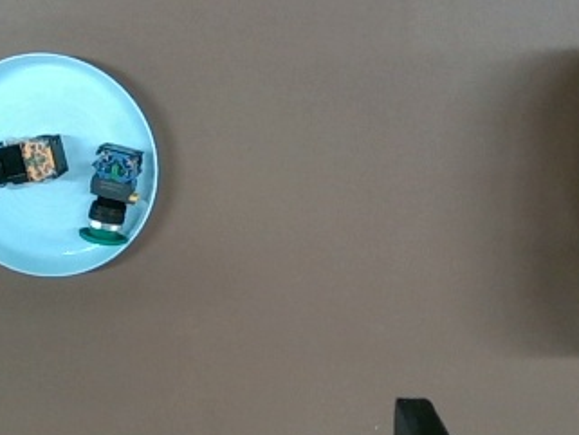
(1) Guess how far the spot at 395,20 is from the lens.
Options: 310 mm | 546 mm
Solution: 546 mm
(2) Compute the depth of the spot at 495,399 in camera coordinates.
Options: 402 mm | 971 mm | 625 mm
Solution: 625 mm
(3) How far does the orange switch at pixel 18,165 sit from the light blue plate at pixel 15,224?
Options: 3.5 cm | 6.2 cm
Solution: 6.2 cm
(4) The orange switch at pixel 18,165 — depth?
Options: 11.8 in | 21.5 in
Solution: 21.5 in
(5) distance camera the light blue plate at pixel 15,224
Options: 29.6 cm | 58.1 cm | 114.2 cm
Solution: 58.1 cm
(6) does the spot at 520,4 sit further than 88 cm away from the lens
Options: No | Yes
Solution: No
